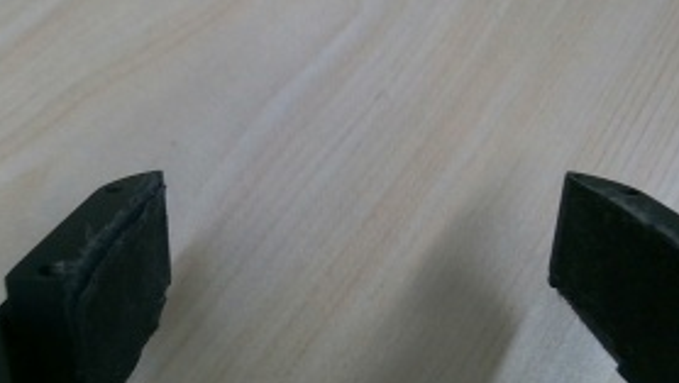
Which one is closer up, the spot at pixel column 611, row 296 or the spot at pixel column 223, row 86?
A. the spot at pixel column 611, row 296
B. the spot at pixel column 223, row 86
A
How far is the spot at pixel column 120, row 152 from where the picture was taken?
A. 8.1 inches
B. 4.7 inches
B
ok so the spot at pixel column 282, row 359 and the spot at pixel column 413, row 76, which one is further away from the camera in this shot
A. the spot at pixel column 413, row 76
B. the spot at pixel column 282, row 359
A
depth from camera for the spot at pixel column 206, row 6
A. 5.4 inches
B. 8.0 inches
A
